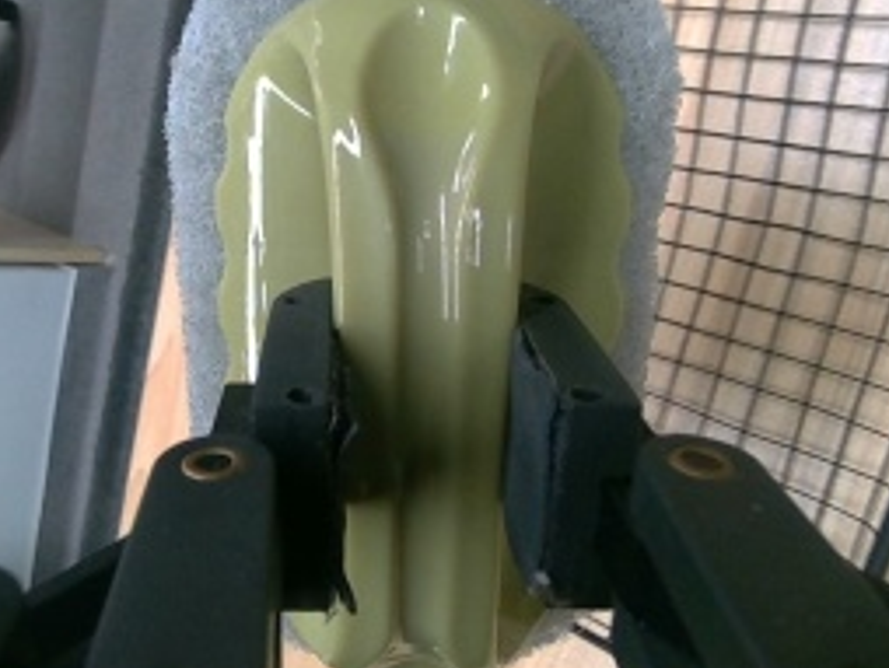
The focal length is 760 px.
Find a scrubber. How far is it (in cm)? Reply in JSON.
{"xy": [425, 82], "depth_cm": 8.7}
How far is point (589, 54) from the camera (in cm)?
9.5
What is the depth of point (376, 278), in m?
0.089
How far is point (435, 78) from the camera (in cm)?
8.7
